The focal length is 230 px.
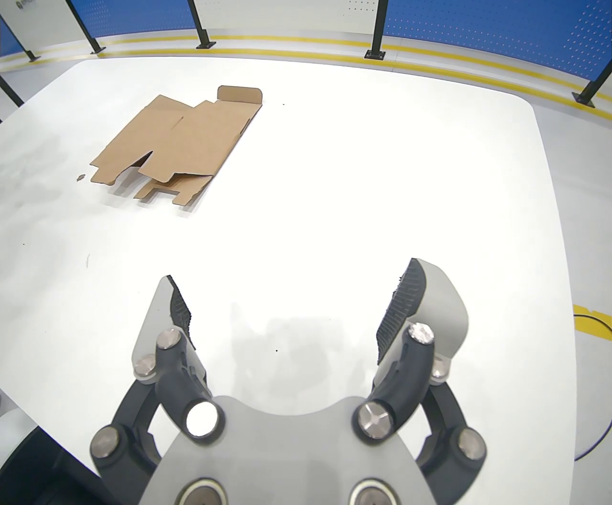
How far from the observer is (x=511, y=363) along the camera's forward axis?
16.6 cm

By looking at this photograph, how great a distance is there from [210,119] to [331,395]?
1.234 ft

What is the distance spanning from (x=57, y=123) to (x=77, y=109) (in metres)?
0.046

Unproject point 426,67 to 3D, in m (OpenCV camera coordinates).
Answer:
(0.953, -1.378, 1.550)

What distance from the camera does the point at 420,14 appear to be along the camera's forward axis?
1408 mm

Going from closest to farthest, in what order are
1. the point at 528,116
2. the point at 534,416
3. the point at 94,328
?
1. the point at 534,416
2. the point at 94,328
3. the point at 528,116

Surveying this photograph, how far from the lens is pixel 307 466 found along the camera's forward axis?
49 mm

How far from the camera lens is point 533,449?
139mm

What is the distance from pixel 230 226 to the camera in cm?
24.9

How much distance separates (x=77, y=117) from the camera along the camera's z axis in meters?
0.396

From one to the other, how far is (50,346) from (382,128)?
44.3cm

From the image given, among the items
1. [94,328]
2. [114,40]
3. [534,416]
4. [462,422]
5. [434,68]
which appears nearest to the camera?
[462,422]

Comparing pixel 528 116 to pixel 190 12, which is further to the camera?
pixel 190 12

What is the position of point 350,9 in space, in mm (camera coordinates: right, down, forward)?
(394, -1797, 1517)

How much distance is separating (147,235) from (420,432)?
30.7 cm

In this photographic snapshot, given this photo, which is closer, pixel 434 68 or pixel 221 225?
pixel 221 225

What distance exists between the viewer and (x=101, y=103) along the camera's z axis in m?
0.411

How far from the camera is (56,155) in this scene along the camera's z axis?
0.347m

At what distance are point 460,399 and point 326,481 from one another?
6.62 inches

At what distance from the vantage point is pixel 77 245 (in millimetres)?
256

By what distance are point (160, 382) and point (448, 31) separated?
2.411 metres

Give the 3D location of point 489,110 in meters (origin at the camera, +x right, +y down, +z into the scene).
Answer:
(0.287, -0.215, 0.311)
